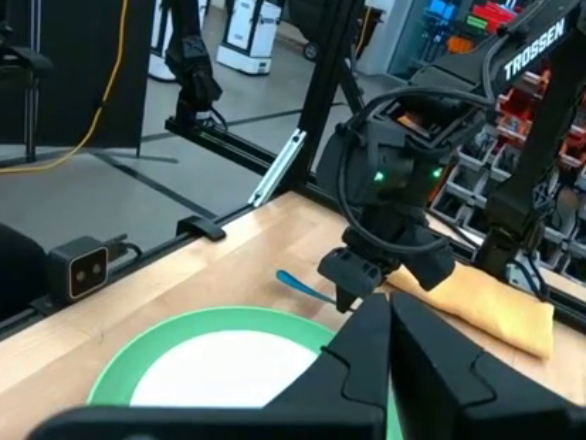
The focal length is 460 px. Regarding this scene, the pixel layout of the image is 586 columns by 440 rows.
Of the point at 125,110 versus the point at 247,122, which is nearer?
the point at 125,110

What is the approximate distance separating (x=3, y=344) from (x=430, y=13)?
17.306 ft

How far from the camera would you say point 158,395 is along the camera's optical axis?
12.12 inches

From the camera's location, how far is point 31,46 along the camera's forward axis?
213.0 cm

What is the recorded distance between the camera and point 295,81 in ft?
16.498

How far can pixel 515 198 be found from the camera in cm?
63.8

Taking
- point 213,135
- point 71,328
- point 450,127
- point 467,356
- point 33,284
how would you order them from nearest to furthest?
1. point 467,356
2. point 450,127
3. point 71,328
4. point 33,284
5. point 213,135

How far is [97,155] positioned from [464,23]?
6.850ft

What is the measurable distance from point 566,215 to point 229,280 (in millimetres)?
2047

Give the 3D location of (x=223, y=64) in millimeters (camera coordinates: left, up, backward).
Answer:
(670, 1531, -4670)

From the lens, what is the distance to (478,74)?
1.337ft

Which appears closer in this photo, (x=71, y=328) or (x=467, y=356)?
(x=467, y=356)

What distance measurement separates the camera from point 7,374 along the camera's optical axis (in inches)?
14.56

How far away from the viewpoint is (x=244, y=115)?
3530mm

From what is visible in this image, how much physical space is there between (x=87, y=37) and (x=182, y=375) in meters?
2.305

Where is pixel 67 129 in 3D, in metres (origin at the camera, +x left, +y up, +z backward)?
(1.108, 0.444, -2.409)

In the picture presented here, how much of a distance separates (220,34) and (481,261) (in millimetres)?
4568

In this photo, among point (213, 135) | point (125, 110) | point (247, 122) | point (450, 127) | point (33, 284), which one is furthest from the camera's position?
point (247, 122)

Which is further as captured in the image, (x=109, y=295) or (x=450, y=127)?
(x=109, y=295)

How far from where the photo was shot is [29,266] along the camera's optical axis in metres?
0.472

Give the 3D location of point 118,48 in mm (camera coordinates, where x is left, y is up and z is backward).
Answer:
(838, 828, -2344)

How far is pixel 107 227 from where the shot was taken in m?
1.973

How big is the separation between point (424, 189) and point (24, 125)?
7.699ft
